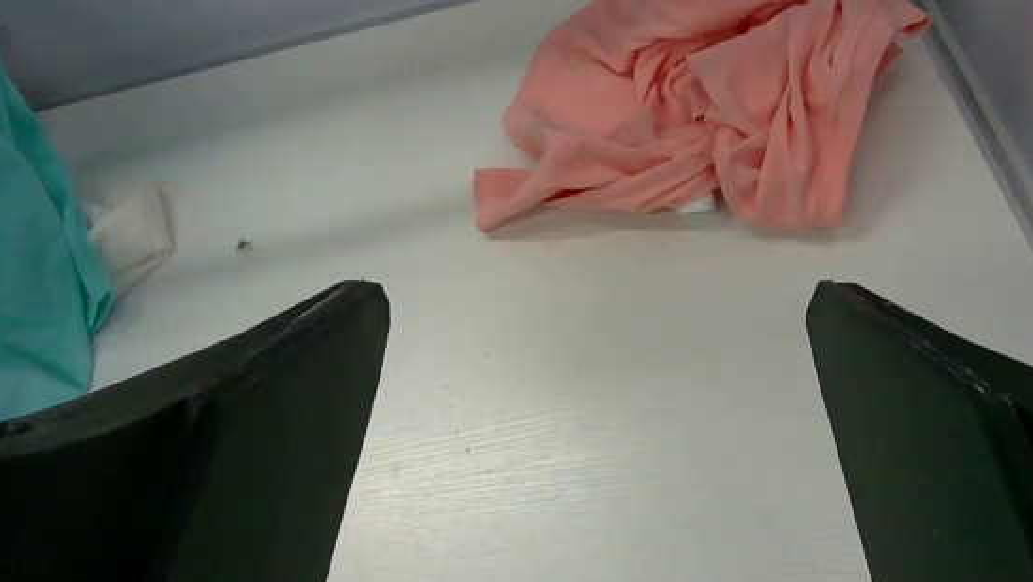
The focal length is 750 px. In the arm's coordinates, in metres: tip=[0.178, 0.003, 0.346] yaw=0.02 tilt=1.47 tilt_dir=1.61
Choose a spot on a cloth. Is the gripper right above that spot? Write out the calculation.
Cloth: at (728, 84)
Where the gripper would land: (734, 568)
Error right in the image ≈ 0.033 m
Error up in the image ≈ 0.308 m
Image right, in the arm's axes = (cos(yaw), sin(yaw)) = (cos(0.02), sin(0.02)) = (1.000, 0.020)
Image up, in the arm's axes = (-sin(yaw), cos(yaw)) = (-0.020, 1.000)
Move = error right × image right + error up × image up = 0.033 × (1.000, 0.020) + 0.308 × (-0.020, 1.000) = (0.027, 0.309) m
Target = tip + move = (0.178, 0.003) + (0.027, 0.309) = (0.205, 0.312) m
Distance to move = √(0.027² + 0.309²) = 0.310 m
Lined up (within 0.02 m)? 0.310 ≥ 0.02, so no
